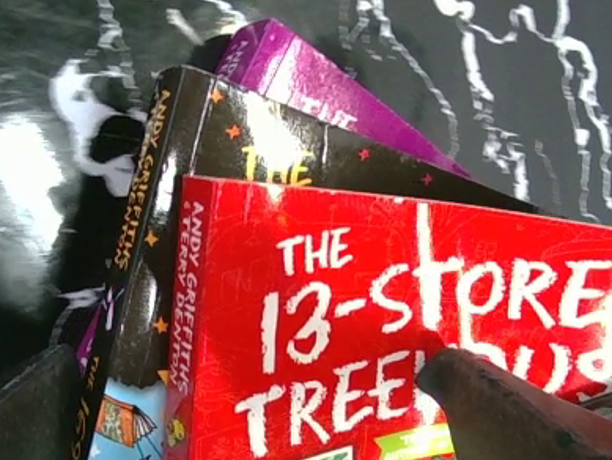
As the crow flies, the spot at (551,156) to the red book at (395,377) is 15 cm.
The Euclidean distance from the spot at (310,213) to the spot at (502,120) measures 14 cm.
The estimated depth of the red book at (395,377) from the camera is 14 cm.
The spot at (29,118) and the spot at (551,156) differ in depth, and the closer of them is the spot at (29,118).
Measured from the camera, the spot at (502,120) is 24 cm away.
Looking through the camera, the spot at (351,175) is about 15 cm away.
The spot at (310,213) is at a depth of 13 cm.
